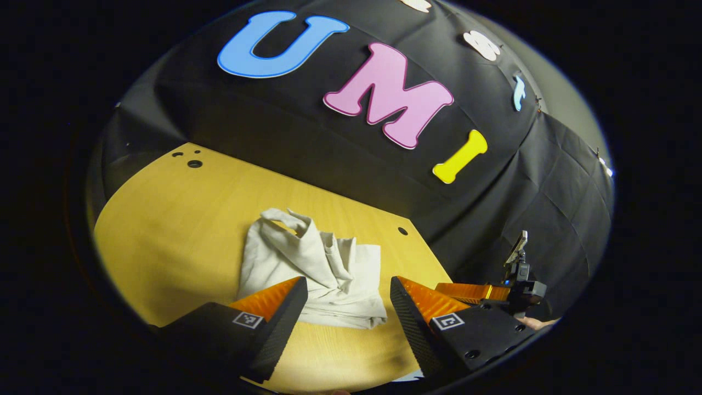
Check the photo: how much farther is the surface at [392, 146] than the white trousers at [315, 269] in centimeters?
27.6 centimetres
Would you say the surface at [378, 321] lies more than 11 centimetres from where the camera is? Return a boolean.
true
Quick one: depth of the surface at [374, 193] in centimeters?
68.1 centimetres
